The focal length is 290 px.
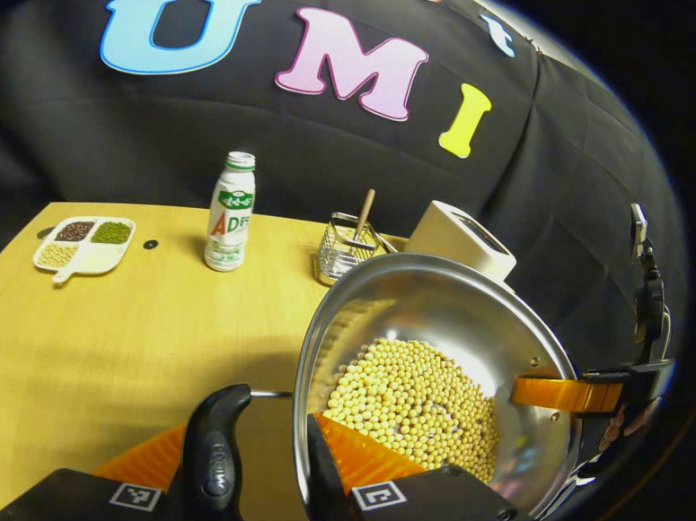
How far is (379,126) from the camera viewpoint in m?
0.649

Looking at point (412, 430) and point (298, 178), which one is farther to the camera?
point (298, 178)

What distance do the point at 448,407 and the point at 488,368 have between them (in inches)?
3.07

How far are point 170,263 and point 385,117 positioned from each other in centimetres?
62.2

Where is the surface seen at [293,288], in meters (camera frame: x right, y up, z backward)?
(-0.088, -0.051, -0.455)

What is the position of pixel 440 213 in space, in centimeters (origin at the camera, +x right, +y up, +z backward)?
(20.7, 11.5, -60.2)

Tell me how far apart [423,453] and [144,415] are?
26.2 cm

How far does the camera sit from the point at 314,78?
0.516 m

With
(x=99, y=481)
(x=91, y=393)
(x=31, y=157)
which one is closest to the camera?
(x=99, y=481)

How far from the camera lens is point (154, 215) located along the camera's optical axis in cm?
48.1

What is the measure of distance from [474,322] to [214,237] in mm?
363

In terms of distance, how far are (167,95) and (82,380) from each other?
57.7 cm

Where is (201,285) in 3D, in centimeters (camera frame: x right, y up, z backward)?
(-21.3, -4.0, -37.9)

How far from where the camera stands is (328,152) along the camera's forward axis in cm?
63.1

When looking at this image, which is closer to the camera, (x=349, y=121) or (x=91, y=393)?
(x=91, y=393)

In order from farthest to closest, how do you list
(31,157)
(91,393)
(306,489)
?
(31,157) → (91,393) → (306,489)

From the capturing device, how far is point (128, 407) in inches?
7.34

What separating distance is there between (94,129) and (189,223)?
319 mm

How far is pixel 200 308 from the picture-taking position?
0.342 m

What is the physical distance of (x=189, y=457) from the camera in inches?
2.62

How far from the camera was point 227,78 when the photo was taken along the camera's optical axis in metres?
0.435

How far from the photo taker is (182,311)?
32.4cm

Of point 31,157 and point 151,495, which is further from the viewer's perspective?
point 31,157
